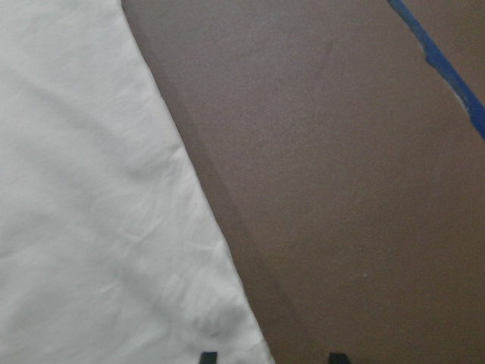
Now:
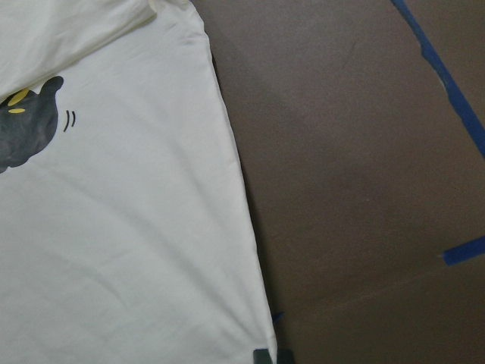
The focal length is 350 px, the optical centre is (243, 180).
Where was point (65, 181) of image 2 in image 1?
out of view
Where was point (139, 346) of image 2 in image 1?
out of view
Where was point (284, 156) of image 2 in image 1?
[233, 204]
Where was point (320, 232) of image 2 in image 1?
[291, 330]
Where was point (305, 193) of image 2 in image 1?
[266, 264]
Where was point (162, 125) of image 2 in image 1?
[48, 155]
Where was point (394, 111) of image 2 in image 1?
[394, 137]
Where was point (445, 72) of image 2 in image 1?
[461, 84]
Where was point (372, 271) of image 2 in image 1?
out of view
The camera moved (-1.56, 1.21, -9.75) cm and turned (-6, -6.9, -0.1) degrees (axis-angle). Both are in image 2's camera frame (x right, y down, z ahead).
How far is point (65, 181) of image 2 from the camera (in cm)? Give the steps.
In image 1: out of view, so can't triangulate
Depth by eye ~ 32.0 cm
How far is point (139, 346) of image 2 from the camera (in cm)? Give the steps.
In image 1: out of view, so can't triangulate
Depth by eye ~ 26.3 cm
